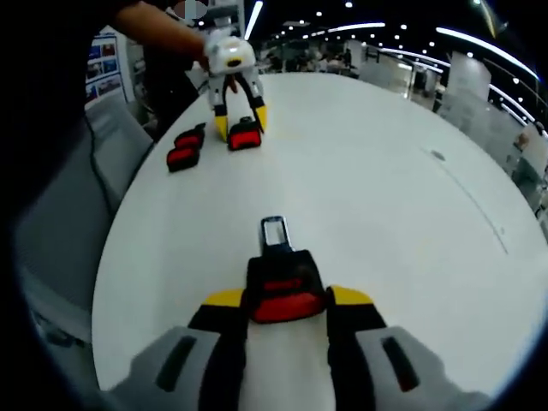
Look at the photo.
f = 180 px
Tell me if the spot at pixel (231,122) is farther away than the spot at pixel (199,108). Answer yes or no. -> No.
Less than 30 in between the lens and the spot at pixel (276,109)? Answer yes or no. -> Yes.
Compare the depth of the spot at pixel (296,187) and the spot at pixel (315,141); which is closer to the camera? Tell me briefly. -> The nearer one is the spot at pixel (296,187).
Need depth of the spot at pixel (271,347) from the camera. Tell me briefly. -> The camera is 3.9 in from the spot at pixel (271,347).
